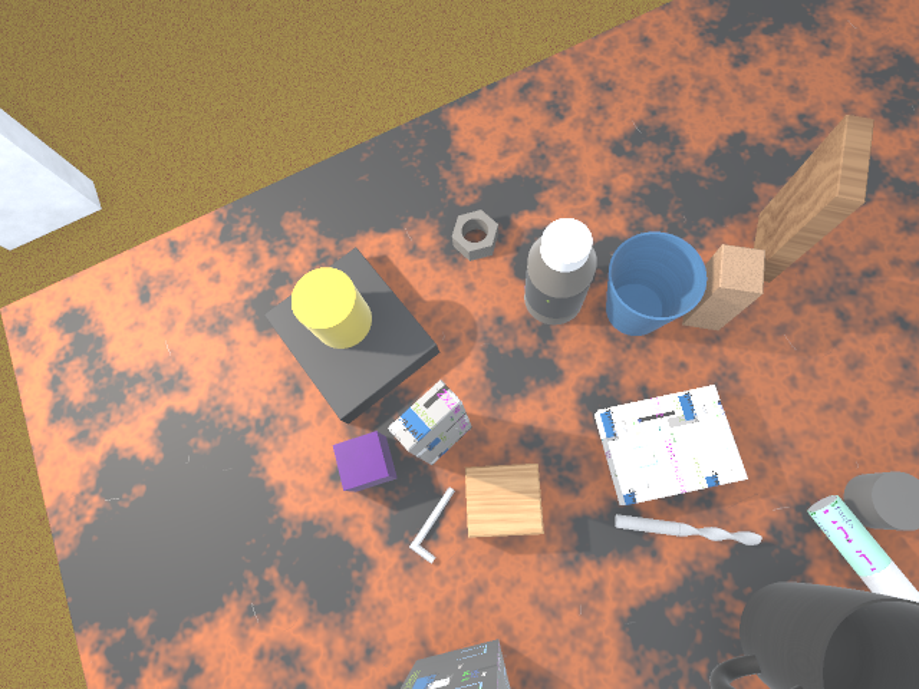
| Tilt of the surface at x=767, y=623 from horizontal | 86° |
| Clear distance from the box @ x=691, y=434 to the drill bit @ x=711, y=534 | 6 mm |
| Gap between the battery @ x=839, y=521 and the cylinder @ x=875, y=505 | 4 mm |
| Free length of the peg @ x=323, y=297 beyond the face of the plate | 47 mm |
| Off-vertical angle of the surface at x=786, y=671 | 2° |
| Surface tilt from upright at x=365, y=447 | 90° |
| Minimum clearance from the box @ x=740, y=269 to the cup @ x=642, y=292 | 5 mm |
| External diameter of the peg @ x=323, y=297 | 43 mm |
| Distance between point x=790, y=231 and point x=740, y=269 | 52 mm |
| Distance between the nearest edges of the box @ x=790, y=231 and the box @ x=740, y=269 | 25 mm |
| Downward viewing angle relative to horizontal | 73° |
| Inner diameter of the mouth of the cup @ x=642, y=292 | 58 mm |
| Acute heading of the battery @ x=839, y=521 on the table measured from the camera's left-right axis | 58° |
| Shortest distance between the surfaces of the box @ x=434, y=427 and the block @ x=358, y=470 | 19 mm |
